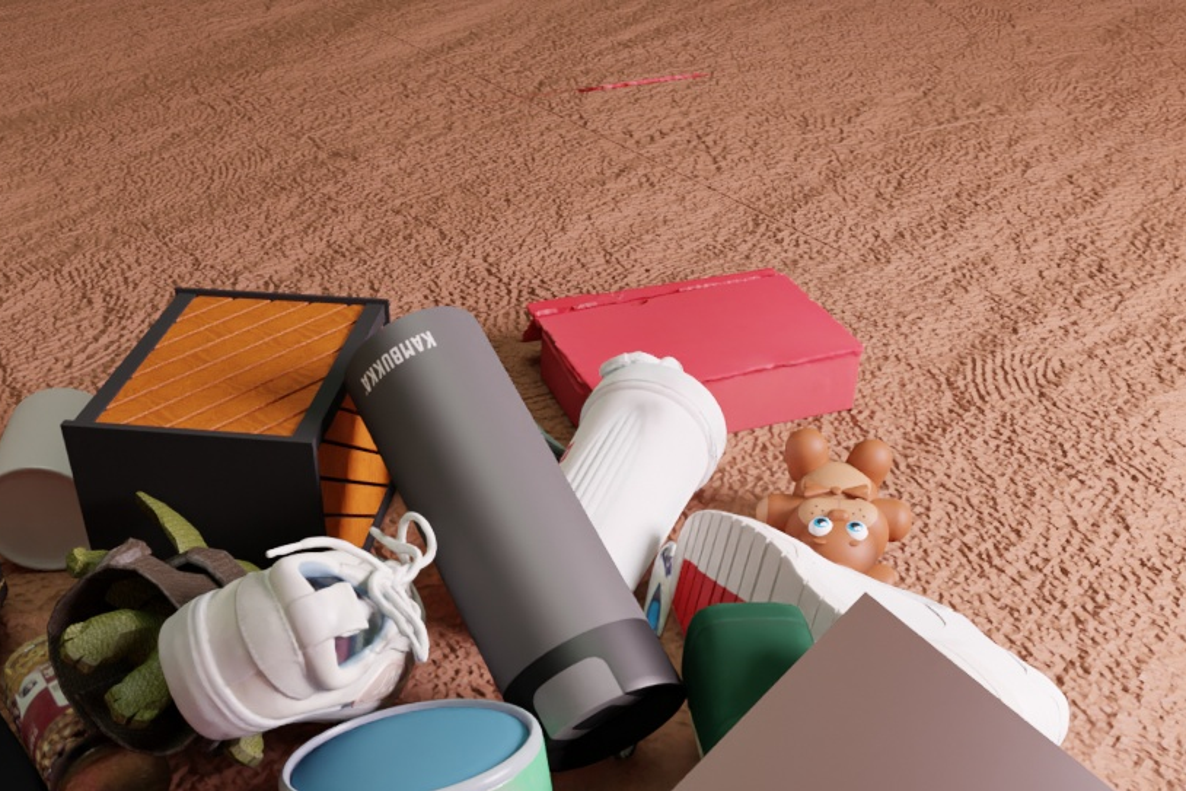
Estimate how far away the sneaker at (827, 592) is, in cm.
71.9
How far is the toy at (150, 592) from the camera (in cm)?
66.7
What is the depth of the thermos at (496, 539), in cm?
69.3
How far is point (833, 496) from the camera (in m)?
0.781
